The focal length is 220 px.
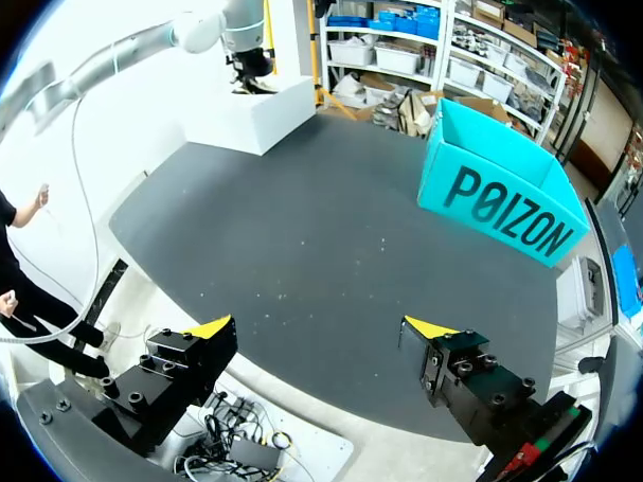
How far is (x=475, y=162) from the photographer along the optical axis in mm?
286

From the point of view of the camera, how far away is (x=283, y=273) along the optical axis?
34.9cm

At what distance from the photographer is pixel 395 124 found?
1606 mm

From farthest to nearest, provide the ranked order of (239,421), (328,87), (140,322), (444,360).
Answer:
(328,87) > (140,322) > (239,421) > (444,360)

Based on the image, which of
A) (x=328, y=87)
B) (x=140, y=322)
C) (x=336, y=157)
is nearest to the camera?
(x=336, y=157)

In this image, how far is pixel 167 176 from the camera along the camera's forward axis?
534mm

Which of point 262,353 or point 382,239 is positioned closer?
point 262,353

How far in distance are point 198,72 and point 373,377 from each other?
1.873 m

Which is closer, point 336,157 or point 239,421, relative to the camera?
point 336,157

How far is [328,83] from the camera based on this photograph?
2097 mm

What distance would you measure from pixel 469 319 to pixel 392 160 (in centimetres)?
40.1

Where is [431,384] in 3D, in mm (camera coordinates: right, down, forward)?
(47, 60, 72)

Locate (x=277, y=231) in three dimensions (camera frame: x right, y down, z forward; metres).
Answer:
(-0.080, -0.017, 0.397)

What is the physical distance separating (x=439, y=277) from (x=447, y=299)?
0.041 metres

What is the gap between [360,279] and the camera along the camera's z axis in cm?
33.9

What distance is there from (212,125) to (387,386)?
70.6cm

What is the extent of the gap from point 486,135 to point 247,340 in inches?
28.26

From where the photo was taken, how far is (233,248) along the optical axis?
380 millimetres

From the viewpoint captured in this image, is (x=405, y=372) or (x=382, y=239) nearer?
(x=405, y=372)

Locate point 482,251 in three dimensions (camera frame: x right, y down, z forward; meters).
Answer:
(0.314, 0.020, 0.355)

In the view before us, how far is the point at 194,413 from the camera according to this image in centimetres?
66.2

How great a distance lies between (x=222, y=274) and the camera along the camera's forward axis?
1.153 feet

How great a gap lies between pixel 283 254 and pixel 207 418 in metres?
0.914
